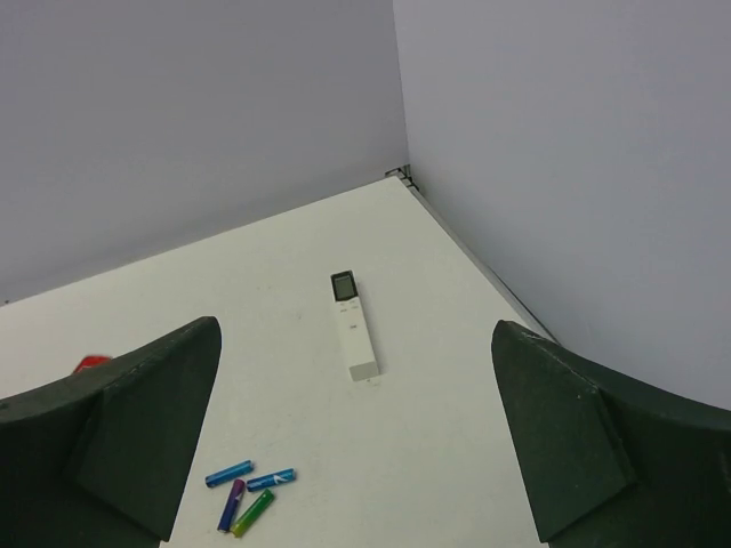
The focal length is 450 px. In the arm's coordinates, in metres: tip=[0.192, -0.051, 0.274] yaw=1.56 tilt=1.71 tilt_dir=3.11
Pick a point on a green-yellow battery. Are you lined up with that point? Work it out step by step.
Green-yellow battery: pixel (249, 516)
Spot straight below the gripper: below the image
Error right in the image ~ -0.144 m
Error up in the image ~ 0.045 m
Image right, in the arm's axes = (cos(yaw), sin(yaw)) = (cos(1.56), sin(1.56)) = (0.011, 1.000)
Image up, in the arm's axes = (-sin(yaw), cos(yaw)) = (-1.000, 0.011)
Move = error right * image right + error up * image up = -0.144 * (0.011, 1.000) + 0.045 * (-1.000, 0.011) = (-0.047, -0.144) m
Goal = tip + move = (0.192, -0.051) + (-0.047, -0.144) = (0.145, -0.195) m
Distance to move = sqrt((-0.047)**2 + (-0.144)**2) = 0.151 m
Lined up (within 0.02 m)? 0.151 >= 0.02, so no
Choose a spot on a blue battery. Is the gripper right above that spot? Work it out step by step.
Blue battery: pixel (286, 476)
Spot straight below the gripper: below the image
Error right in the image ~ -0.117 m
Error up in the image ~ 0.078 m
Image right, in the arm's axes = (cos(yaw), sin(yaw)) = (cos(1.56), sin(1.56)) = (0.011, 1.000)
Image up, in the arm's axes = (-sin(yaw), cos(yaw)) = (-1.000, 0.011)
Move = error right * image right + error up * image up = -0.117 * (0.011, 1.000) + 0.078 * (-1.000, 0.011) = (-0.079, -0.116) m
Goal = tip + move = (0.192, -0.051) + (-0.079, -0.116) = (0.113, -0.167) m
Distance to move = sqrt((-0.079)**2 + (-0.116)**2) = 0.140 m
Lined up (within 0.02 m)? 0.140 >= 0.02, so no
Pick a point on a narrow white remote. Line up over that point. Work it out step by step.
Narrow white remote: pixel (356, 345)
Spot straight below the gripper: below the image
Error right in the image ~ -0.052 m
Error up in the image ~ 0.211 m
Image right, in the arm's axes = (cos(yaw), sin(yaw)) = (cos(1.56), sin(1.56)) = (0.011, 1.000)
Image up, in the arm's axes = (-sin(yaw), cos(yaw)) = (-1.000, 0.011)
Move = error right * image right + error up * image up = -0.052 * (0.011, 1.000) + 0.211 * (-1.000, 0.011) = (-0.212, -0.050) m
Goal = tip + move = (0.192, -0.051) + (-0.212, -0.050) = (-0.020, -0.101) m
Distance to move = sqrt((-0.212)**2 + (-0.050)**2) = 0.218 m
Lined up before the move (within 0.02 m)? 0.218 >= 0.02, so no
